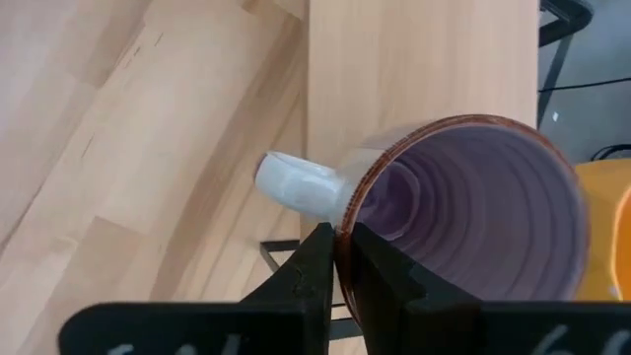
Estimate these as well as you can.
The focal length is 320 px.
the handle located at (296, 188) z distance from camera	5in
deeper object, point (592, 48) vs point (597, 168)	point (592, 48)
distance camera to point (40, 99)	11in
